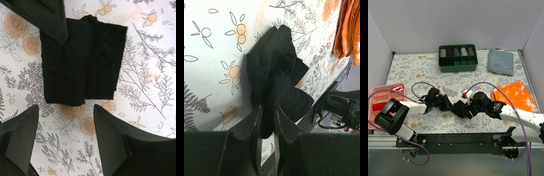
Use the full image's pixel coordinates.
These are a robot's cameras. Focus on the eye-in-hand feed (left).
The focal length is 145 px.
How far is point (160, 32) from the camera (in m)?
0.190
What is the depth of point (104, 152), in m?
0.105
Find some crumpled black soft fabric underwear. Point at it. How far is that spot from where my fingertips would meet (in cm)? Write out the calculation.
Where the fingertips would meet: pixel (65, 108), depth ≈ 14.9 cm
Crumpled black soft fabric underwear: pixel (81, 62), depth ≈ 17.5 cm
Forward = object depth − fingertip depth = 17.5 − 14.9 = 2.6 cm
Right of the fingertips ≈ 1.9 cm
Down from the fingertips ≈ -5.2 cm
Straight-line distance = √(forward² + right² + down²) = √(2.6² + 1.9² + (-5.2)²) = 6.1 cm
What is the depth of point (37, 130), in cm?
22.5
